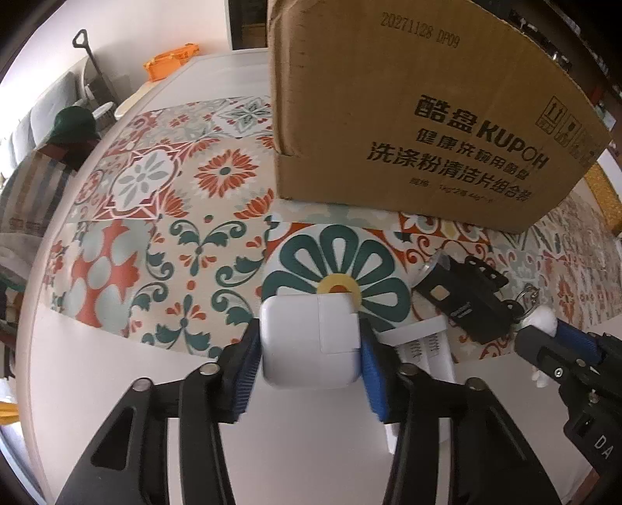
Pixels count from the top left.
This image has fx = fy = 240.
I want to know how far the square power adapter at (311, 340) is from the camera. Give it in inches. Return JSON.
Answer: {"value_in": 3.9}
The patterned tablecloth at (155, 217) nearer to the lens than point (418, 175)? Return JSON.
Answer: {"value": false}
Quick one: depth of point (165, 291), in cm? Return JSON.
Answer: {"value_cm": 13.5}
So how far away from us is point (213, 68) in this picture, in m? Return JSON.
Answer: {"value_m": 0.306}
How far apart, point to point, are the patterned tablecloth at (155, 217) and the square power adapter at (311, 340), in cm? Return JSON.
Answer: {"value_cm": 15.3}
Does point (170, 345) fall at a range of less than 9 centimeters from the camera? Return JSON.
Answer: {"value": false}
